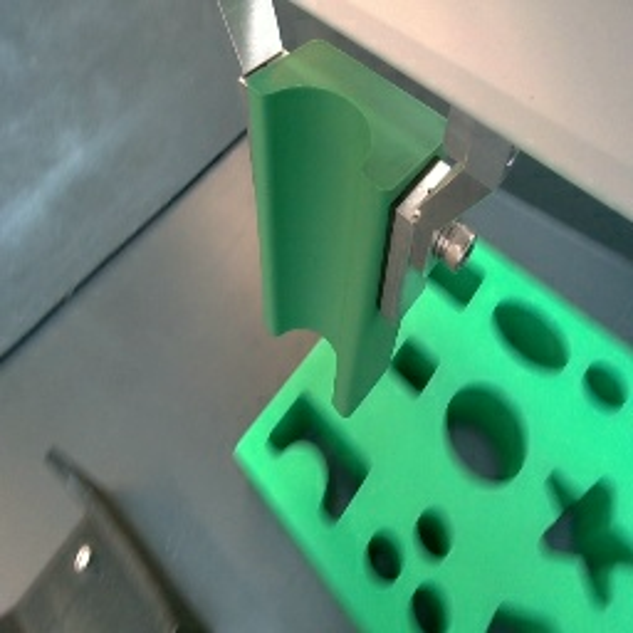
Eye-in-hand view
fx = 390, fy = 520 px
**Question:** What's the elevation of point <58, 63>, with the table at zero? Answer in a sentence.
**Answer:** Measured up from the table, point <58, 63> is at 4.0 in.

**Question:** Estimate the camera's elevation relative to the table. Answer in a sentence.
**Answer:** The camera is 11.5 in above the table.

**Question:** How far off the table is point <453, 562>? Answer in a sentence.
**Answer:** Point <453, 562> is 2.0 in above the table.

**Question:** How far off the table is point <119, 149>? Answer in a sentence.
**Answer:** Point <119, 149> is 1.8 in above the table.

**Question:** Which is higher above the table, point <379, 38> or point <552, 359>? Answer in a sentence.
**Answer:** Of point <379, 38> and point <552, 359>, point <379, 38> is higher.

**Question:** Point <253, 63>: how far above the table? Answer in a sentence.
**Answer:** Measured up from the table, point <253, 63> is at 8.7 in.

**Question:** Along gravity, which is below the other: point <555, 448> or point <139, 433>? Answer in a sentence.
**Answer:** Of point <555, 448> and point <139, 433>, point <139, 433> is lower.

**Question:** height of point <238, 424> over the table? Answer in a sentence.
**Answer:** Point <238, 424> is 0.0 in above the table.

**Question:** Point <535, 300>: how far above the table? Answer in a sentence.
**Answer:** Point <535, 300> is 2.0 in above the table.

